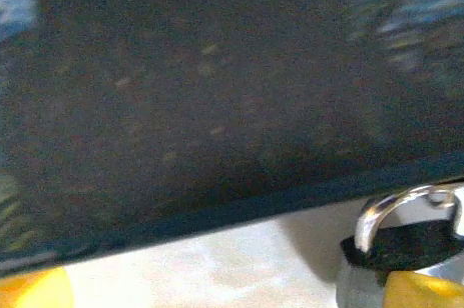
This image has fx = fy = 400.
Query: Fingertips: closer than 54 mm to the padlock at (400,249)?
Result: Yes
